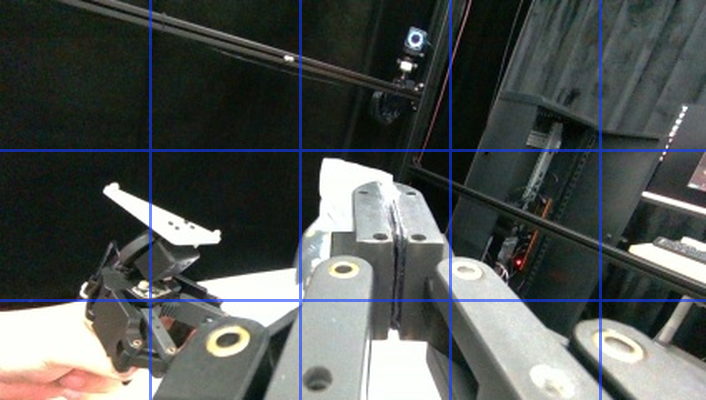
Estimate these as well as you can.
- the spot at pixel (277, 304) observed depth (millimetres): 562
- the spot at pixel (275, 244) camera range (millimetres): 1495
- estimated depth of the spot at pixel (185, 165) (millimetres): 1199
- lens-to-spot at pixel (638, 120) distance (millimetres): 1729
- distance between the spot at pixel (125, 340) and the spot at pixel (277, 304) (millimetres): 328
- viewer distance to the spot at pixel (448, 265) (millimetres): 74
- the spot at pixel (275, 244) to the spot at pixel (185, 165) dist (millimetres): 481
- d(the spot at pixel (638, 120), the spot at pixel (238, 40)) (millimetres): 1838
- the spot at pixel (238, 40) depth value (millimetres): 1095
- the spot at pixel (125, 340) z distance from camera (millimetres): 243
